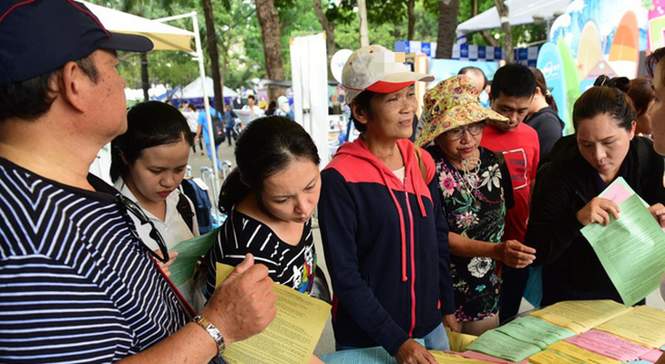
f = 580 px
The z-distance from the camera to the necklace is 189 cm.
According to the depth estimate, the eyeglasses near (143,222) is 116 cm from the camera.
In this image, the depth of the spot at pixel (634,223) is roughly 163 cm.
